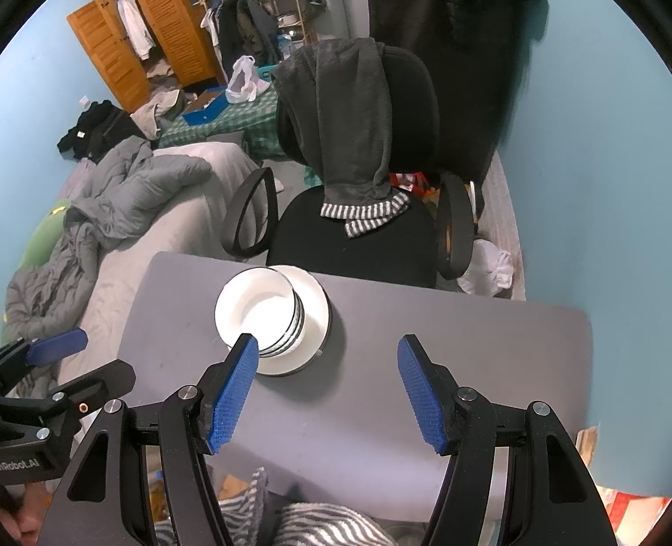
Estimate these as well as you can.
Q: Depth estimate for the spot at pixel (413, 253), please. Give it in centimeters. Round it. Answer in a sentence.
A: In camera coordinates, the spot at pixel (413, 253) has a depth of 67 cm.
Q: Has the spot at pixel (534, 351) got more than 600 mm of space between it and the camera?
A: nope
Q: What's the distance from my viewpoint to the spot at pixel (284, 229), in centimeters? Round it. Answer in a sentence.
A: The range from the camera to the spot at pixel (284, 229) is 75 cm.
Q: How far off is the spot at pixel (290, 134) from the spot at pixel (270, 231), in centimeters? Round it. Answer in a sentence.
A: Taking depth into account, the spot at pixel (270, 231) and the spot at pixel (290, 134) are 28 cm apart.
